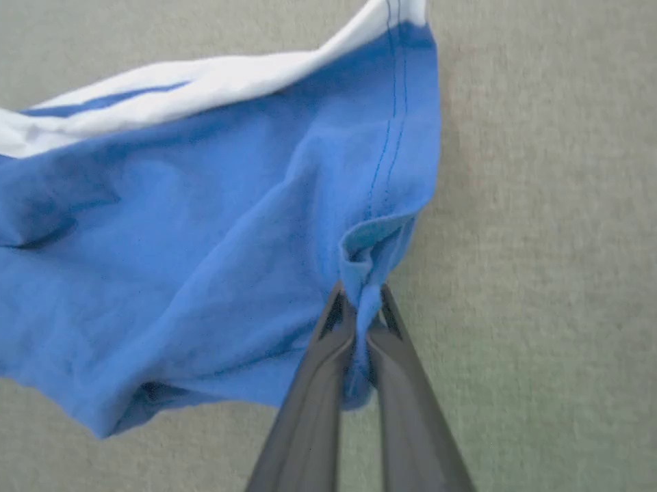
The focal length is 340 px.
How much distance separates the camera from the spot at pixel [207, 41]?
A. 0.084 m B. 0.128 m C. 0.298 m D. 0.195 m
D

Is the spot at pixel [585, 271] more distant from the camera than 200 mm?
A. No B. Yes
A

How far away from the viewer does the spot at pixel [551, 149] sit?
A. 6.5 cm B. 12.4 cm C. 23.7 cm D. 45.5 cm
B

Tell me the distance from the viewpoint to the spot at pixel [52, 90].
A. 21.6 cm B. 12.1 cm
A

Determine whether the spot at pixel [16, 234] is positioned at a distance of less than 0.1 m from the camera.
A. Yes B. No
B

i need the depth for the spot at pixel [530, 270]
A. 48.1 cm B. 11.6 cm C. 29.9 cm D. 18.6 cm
B

